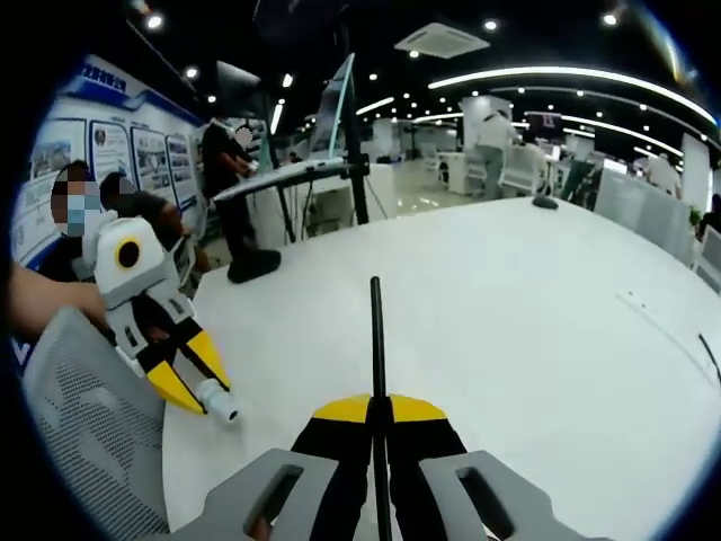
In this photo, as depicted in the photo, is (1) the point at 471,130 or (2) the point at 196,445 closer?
(2) the point at 196,445

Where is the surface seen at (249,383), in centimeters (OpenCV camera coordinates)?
(-10.9, 9.6, 18.3)

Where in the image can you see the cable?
(374, 327)

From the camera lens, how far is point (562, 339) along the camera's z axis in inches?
7.03

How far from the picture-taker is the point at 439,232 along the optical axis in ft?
1.425

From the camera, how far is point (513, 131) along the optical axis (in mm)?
2314

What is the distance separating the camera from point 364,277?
32.0 cm

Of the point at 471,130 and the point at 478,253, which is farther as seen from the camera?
the point at 471,130

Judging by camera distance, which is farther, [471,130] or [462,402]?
[471,130]

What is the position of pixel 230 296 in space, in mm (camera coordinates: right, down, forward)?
(-208, 27, 313)

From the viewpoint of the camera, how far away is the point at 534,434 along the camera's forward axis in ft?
0.369

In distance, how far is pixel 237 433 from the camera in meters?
0.138

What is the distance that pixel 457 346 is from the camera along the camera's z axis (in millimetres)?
201

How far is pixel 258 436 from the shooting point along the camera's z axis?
138mm

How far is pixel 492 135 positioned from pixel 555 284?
10.920 ft

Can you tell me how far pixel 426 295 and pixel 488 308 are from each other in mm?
74

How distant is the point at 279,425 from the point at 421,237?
36.8cm

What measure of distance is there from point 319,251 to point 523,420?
0.380 meters
